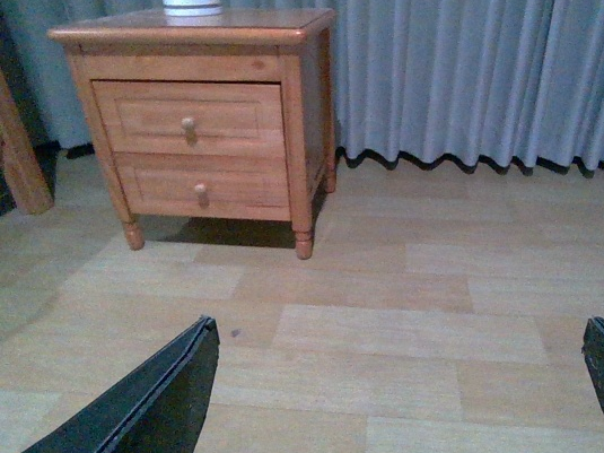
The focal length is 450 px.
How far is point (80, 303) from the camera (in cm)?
93.4
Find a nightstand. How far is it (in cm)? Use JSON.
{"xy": [209, 114], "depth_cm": 87.2}
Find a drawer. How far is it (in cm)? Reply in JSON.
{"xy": [172, 118], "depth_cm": 88.0}
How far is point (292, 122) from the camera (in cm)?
86.6
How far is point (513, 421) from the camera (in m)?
0.689
